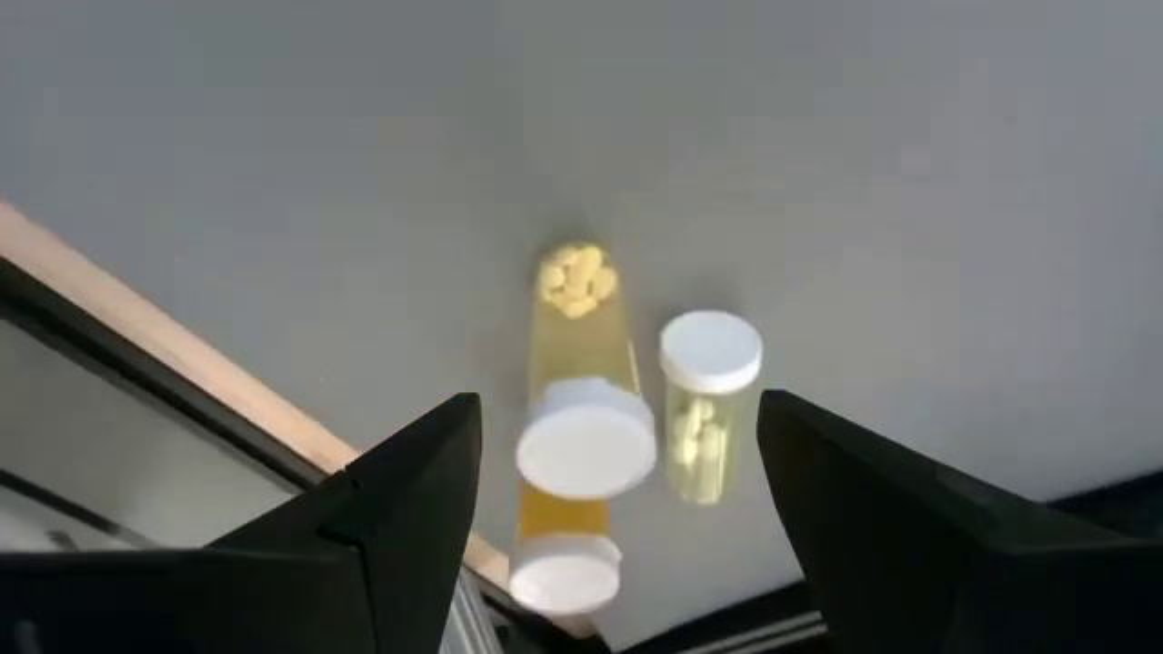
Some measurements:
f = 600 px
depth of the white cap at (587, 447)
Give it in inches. 4.3 inches
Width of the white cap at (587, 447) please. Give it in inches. 1.0 inches
